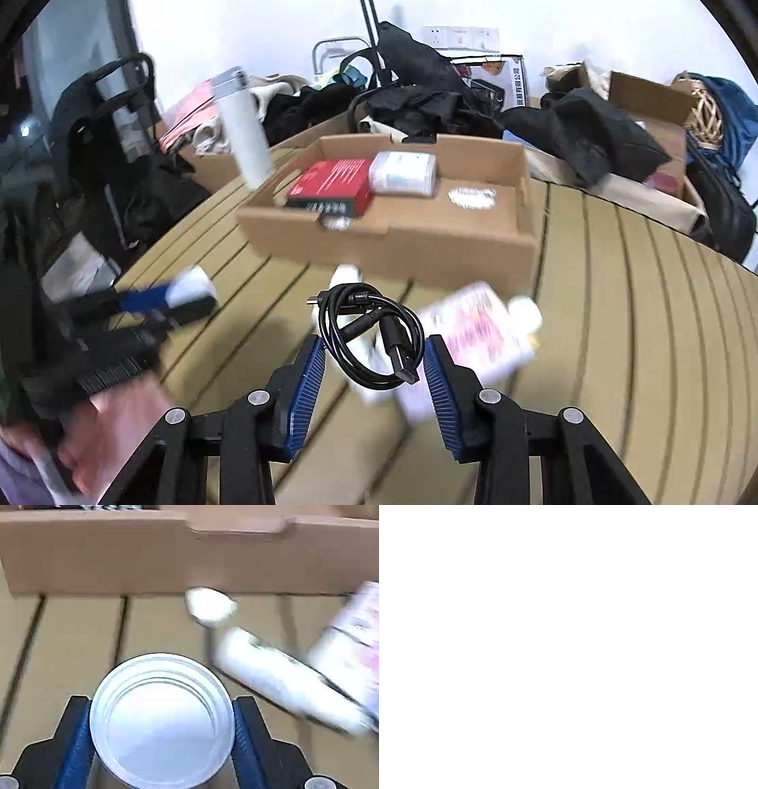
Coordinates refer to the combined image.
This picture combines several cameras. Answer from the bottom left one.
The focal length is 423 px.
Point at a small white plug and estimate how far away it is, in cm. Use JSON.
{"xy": [210, 603], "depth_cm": 28.7}
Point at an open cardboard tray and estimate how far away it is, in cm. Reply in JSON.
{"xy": [205, 562], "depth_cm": 28.1}
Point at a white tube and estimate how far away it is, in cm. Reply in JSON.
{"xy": [287, 678], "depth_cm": 23.7}
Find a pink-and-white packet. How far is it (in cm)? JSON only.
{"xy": [376, 651], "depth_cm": 25.7}
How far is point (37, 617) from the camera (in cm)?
27.8
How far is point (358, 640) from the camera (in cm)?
26.2
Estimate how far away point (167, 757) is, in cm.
10.1
